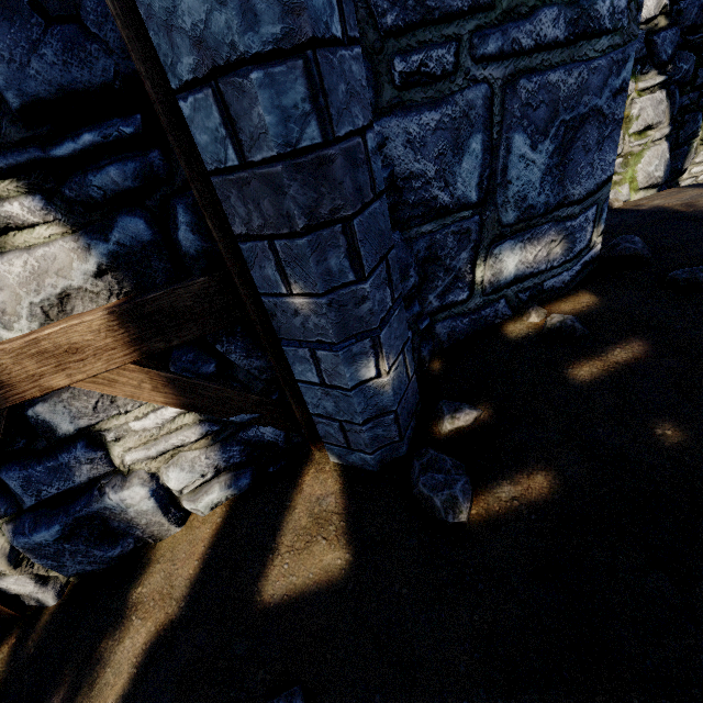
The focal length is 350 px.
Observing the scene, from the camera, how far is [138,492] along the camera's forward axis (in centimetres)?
205

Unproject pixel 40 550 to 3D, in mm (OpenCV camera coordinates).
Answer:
(-1806, 1157, 2039)

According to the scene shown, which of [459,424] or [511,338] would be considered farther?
[511,338]

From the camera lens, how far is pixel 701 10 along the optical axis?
4230mm

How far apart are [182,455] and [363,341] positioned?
4.46ft

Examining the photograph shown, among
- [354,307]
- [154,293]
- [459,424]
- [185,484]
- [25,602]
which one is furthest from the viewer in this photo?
[25,602]

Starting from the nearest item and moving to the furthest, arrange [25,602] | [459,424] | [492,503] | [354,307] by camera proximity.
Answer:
[354,307]
[492,503]
[459,424]
[25,602]

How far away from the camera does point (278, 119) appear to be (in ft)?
3.52

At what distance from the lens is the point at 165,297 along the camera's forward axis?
1605 mm

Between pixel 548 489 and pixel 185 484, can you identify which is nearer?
pixel 548 489

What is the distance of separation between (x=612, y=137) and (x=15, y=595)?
15.9 feet

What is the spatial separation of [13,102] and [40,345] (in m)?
0.92

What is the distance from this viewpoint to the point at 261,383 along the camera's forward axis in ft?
6.72

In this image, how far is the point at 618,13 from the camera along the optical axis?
1859 millimetres

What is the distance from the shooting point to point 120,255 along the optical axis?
1.54 meters

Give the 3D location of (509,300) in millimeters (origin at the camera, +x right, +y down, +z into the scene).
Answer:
(1131, -366, 2521)

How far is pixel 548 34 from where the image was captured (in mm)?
1738

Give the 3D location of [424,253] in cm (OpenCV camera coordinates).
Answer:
(44, -59, 212)

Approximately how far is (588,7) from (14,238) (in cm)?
288

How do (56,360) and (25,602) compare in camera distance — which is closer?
(56,360)

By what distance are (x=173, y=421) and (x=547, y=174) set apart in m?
2.65

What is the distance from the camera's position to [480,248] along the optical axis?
7.32ft

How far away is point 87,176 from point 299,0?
40.9 inches
